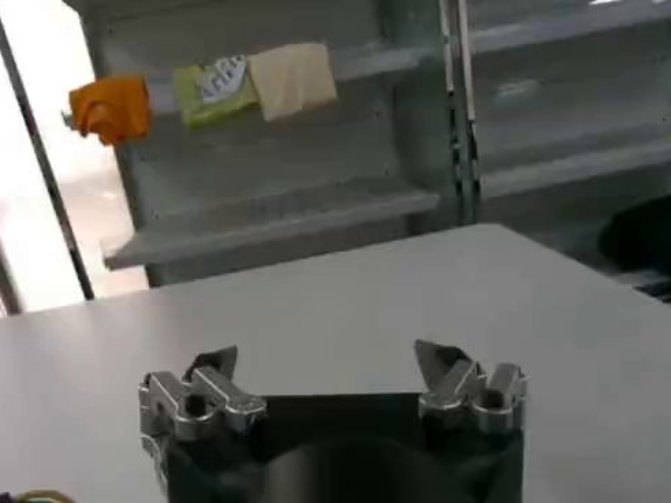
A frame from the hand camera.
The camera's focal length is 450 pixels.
Q1. Depth reading at the spot at pixel 141,157?
A1. Around 1.46 m

Q2. Depth reading at the spot at pixel 640,286?
A2. Around 1.27 m

Q3. Depth reading at the spot at pixel 614,82?
A3. Around 1.56 m

Q4. Depth reading at the spot at pixel 402,280?
A4. Around 0.52 m

Q5. Depth reading at the spot at pixel 563,372?
A5. Around 0.31 m

Q6. Depth reading at the spot at pixel 29,275?
A6. Around 1.76 m

Q7. How much distance separates the camera from the spot at pixel 524,66?
A7. Around 1.52 m

